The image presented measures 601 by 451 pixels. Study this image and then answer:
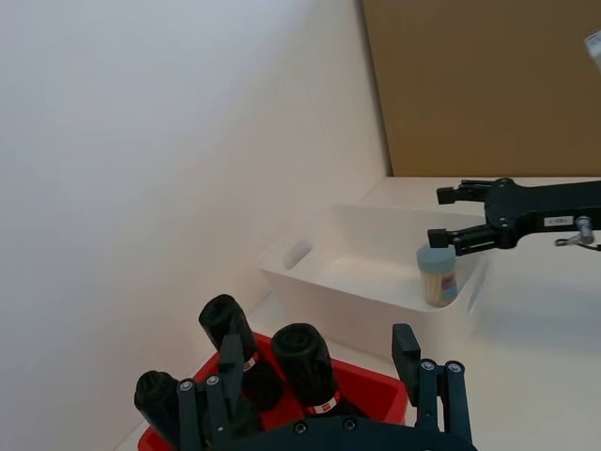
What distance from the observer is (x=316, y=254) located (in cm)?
65.0

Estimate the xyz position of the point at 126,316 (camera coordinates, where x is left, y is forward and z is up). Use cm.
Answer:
(22.2, 46.5, -12.1)

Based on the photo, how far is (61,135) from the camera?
395mm

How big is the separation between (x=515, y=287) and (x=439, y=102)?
1.480 ft

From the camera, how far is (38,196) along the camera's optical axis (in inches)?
15.07

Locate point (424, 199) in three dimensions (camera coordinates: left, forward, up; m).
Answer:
(-0.272, 0.820, 0.045)

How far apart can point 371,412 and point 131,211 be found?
1.204 ft

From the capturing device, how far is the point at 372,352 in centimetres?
47.8

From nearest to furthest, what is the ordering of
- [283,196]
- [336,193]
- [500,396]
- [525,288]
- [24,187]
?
1. [24,187]
2. [500,396]
3. [525,288]
4. [283,196]
5. [336,193]

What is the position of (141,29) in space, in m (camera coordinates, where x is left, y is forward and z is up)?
(0.199, 0.454, 0.235)

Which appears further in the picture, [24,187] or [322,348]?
[24,187]

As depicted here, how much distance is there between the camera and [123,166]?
0.451 metres

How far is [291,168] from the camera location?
697 mm

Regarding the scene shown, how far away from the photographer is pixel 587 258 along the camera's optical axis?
554 millimetres

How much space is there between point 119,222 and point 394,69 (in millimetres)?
679

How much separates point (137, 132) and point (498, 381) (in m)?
0.523

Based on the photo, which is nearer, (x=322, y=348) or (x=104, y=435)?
(x=322, y=348)

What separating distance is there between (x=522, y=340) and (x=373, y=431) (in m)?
0.426

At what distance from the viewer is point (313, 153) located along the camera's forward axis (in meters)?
0.746

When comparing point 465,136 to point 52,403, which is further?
point 465,136

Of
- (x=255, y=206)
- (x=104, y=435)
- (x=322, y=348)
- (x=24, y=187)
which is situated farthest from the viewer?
(x=255, y=206)

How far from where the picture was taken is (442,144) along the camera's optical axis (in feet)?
2.807

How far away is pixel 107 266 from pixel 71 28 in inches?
10.51
